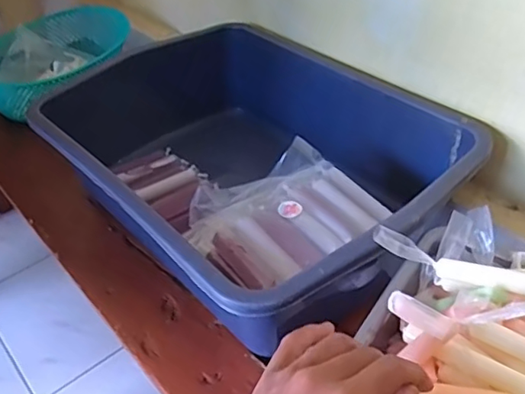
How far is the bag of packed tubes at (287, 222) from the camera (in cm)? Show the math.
Edge pixels: (207, 258), (343, 172)
True span ≈ 17.0 cm
Span in pixels = √((343 − 207)² + (258 − 172)²) = 161 px
Focal length ≈ 560 px
Distance from the camera = focal length × true span ÷ span in pixels = 560 × 17.0 ÷ 161 = 59.1 cm
